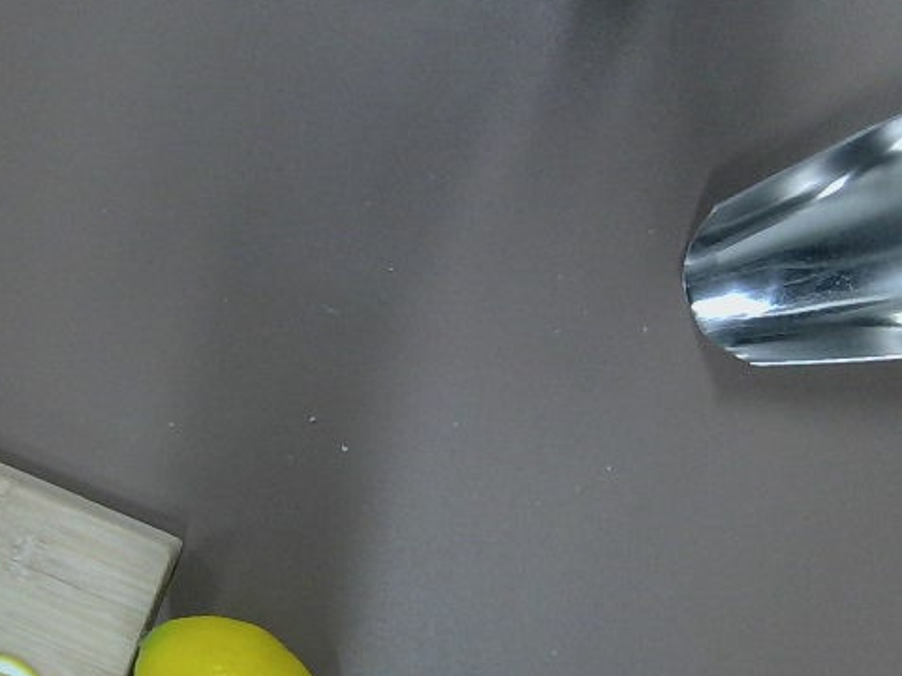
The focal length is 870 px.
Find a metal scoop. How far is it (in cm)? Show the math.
Position in the image: (854, 256)
Endpoints: (836, 145), (846, 361)
Apparent size = sqrt((846 - 836)**2 + (361 - 145)**2) = 216 px
True size ~ 9.0 cm
Distance from the camera = focal length * true size / apparent size = 870 * 9.0 / 216 = 36.2 cm
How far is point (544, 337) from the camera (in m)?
0.400
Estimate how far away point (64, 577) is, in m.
0.402
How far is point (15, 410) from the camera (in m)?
0.414
